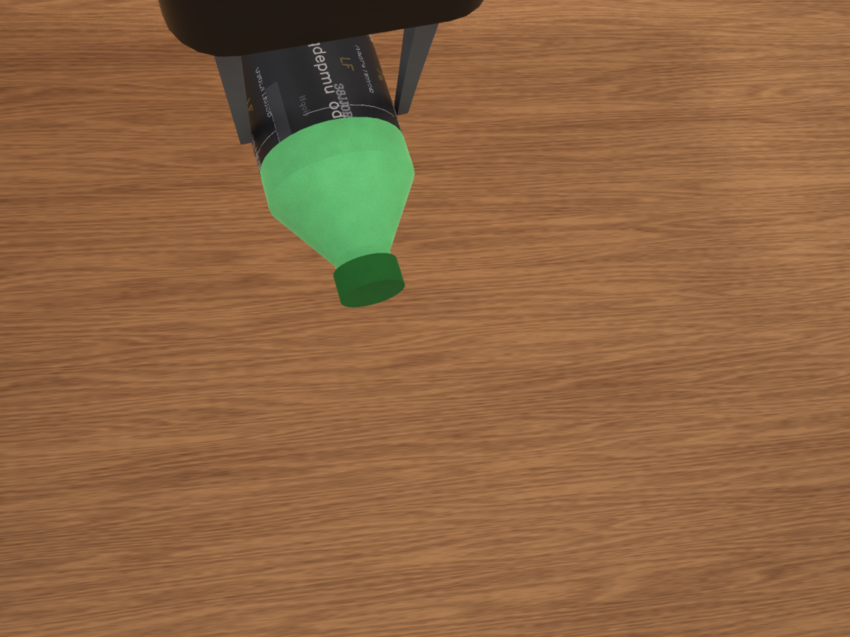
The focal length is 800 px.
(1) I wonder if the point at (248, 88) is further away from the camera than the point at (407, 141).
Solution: no
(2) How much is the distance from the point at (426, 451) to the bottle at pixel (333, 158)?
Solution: roughly 854 mm
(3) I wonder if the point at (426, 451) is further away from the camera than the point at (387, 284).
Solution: yes
